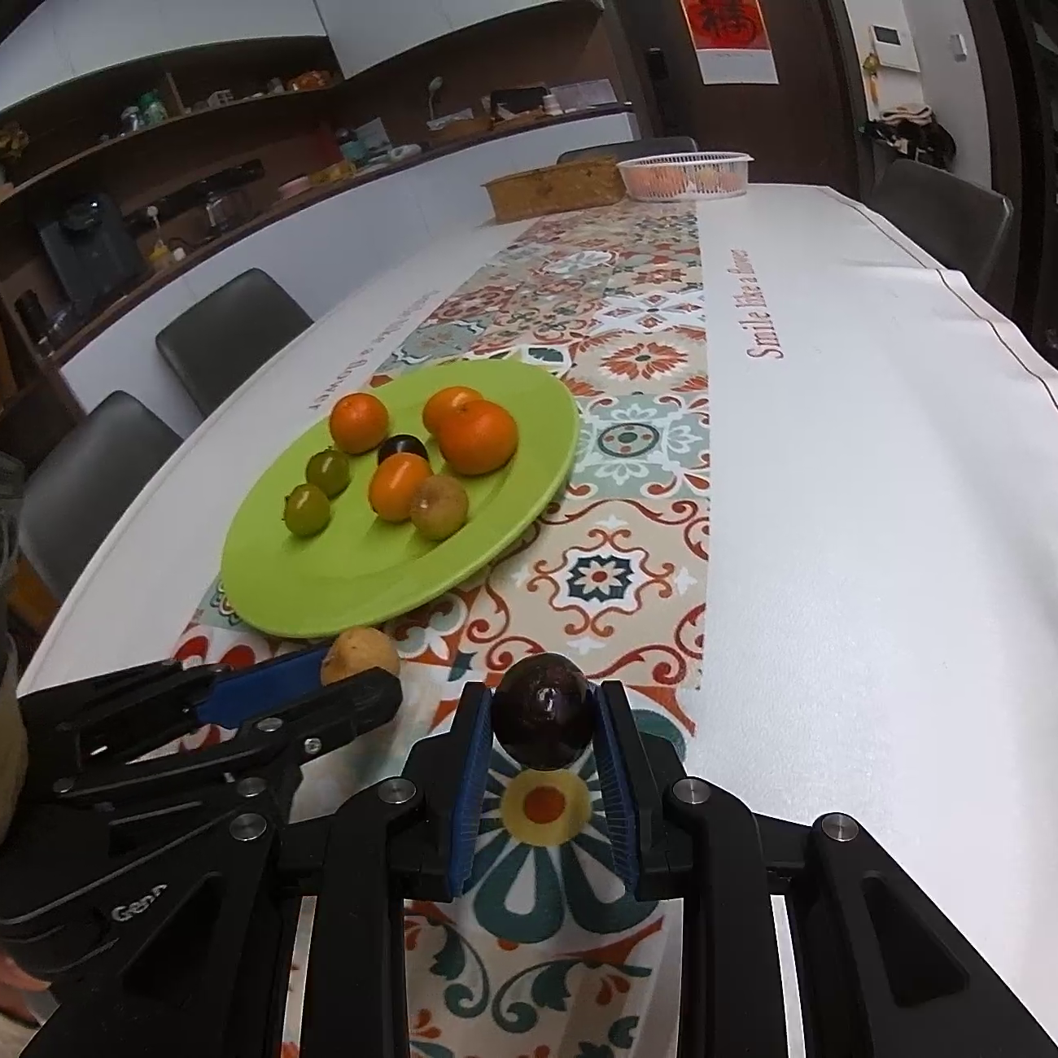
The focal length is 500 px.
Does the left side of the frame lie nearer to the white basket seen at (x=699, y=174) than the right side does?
No.

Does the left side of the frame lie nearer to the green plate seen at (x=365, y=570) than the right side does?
Yes.

